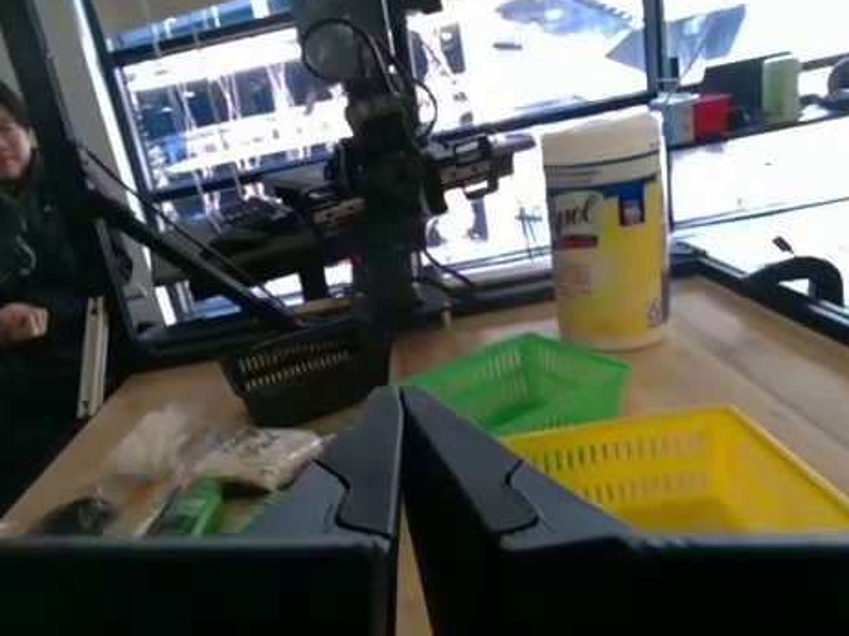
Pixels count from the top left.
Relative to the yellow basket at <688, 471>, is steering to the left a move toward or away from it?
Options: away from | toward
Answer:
away from
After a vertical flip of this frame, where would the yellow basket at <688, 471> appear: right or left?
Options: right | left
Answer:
right
